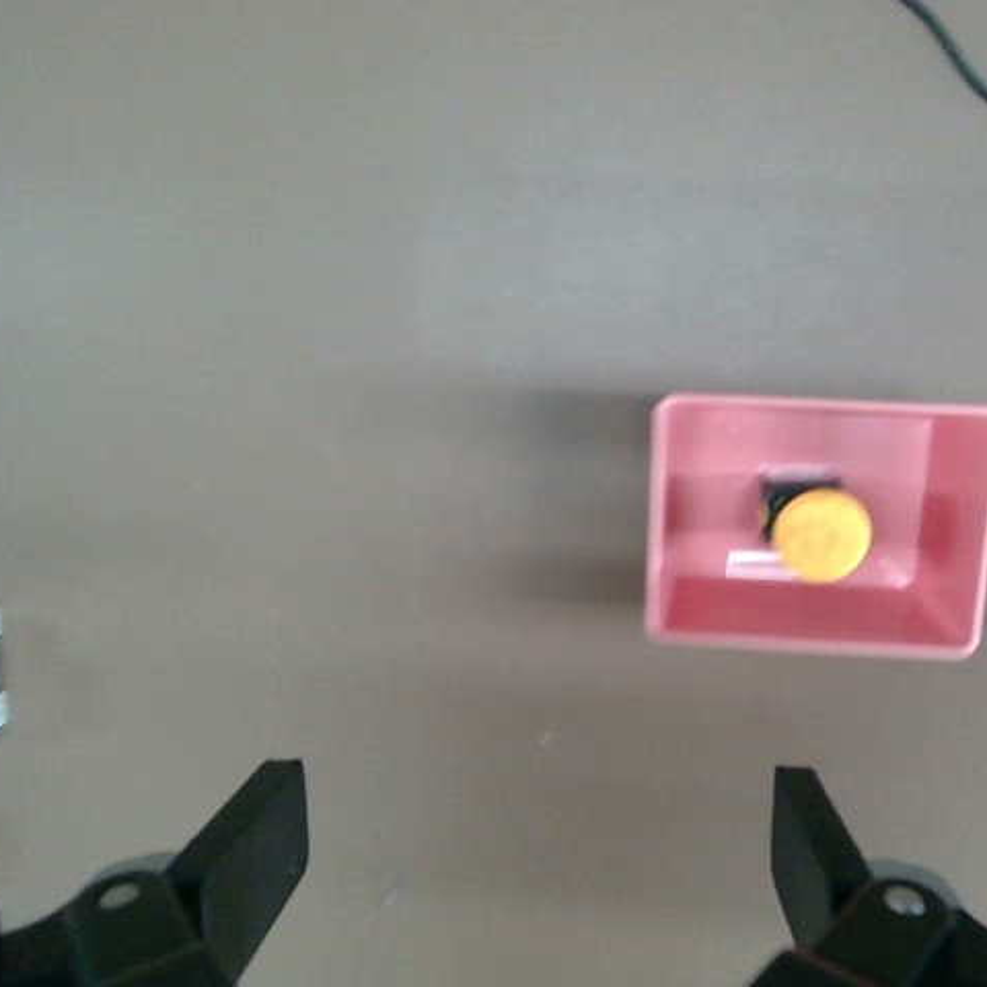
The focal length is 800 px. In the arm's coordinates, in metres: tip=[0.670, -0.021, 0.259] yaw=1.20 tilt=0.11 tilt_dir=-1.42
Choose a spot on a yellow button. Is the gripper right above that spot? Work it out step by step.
Yellow button: at (825, 529)
Where the gripper would land: (621, 524)
Gap right in the picture: about 0.090 m
Gap up in the picture: about 0.016 m
Picture right, in the arm's axes = (cos(yaw), sin(yaw)) = (cos(1.20), sin(1.20)) = (0.362, 0.932)
Picture up, in the arm's axes = (-sin(yaw), cos(yaw)) = (-0.932, 0.362)
Move = gap right * picture right + gap up * picture up = 0.090 * (0.362, 0.932) + 0.016 * (-0.932, 0.362) = (0.018, 0.090) m
Goal = tip + move = (0.670, -0.021) + (0.018, 0.090) = (0.688, 0.069) m
Distance to move = sqrt(0.018^2 + 0.090^2) = 0.092 m
Lined up (within 0.02 m)? 0.092 >= 0.02, so no
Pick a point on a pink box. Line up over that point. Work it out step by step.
Pink box: at (920, 463)
Where the gripper would land: (621, 524)
Gap right in the picture: about 0.152 m
Gap up in the picture: about 0.033 m
Picture right, in the arm's axes = (cos(yaw), sin(yaw)) = (cos(1.20), sin(1.20)) = (0.362, 0.932)
Picture up, in the arm's axes = (-sin(yaw), cos(yaw)) = (-0.932, 0.362)
Move = gap right * picture right + gap up * picture up = 0.152 * (0.362, 0.932) + 0.033 * (-0.932, 0.362) = (0.024, 0.154) m
Goal = tip + move = (0.670, -0.021) + (0.024, 0.154) = (0.694, 0.133) m
Distance to move = sqrt(0.024^2 + 0.154^2) = 0.156 m
Lined up before the move (within 0.02 m)? 0.156 >= 0.02, so no
